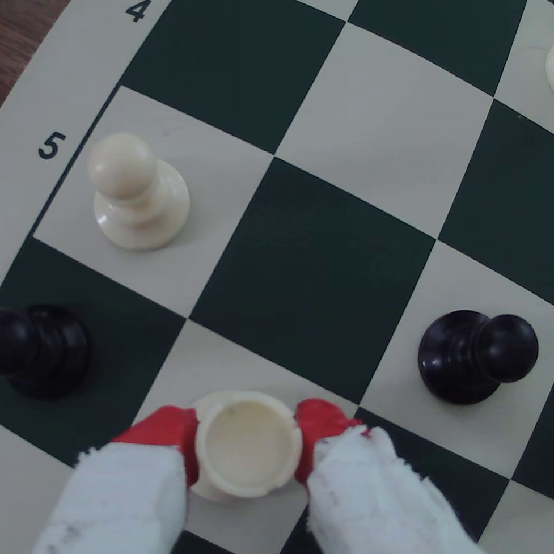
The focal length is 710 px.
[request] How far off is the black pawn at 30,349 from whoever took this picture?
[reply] approximately 0.111 m
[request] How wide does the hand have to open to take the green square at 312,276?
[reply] approximately 0.037 m
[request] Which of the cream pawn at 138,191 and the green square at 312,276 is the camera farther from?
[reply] the green square
